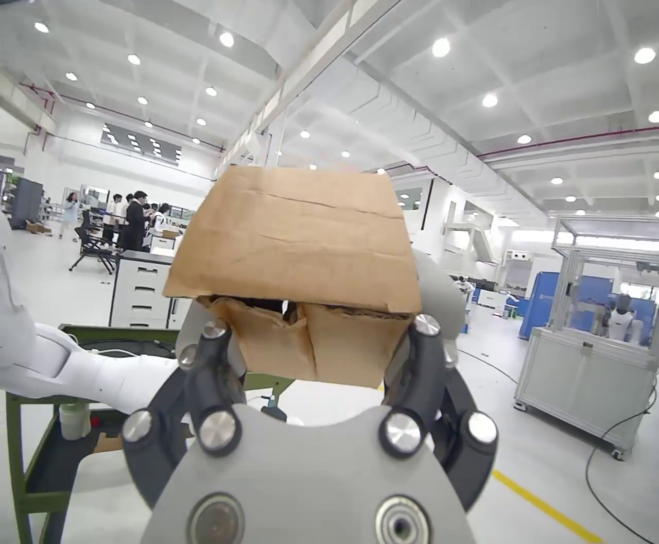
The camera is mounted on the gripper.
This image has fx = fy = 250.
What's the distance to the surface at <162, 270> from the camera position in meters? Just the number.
1.77
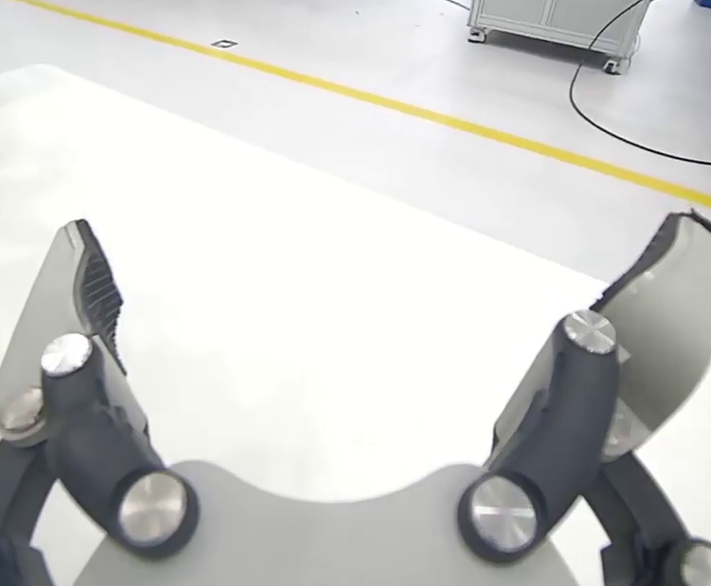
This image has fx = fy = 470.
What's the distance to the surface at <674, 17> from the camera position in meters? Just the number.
3.30
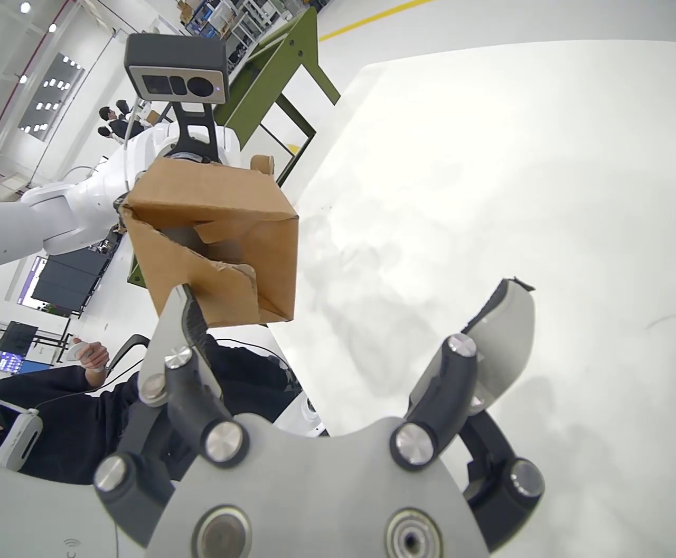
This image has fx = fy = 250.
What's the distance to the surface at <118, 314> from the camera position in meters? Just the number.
3.40
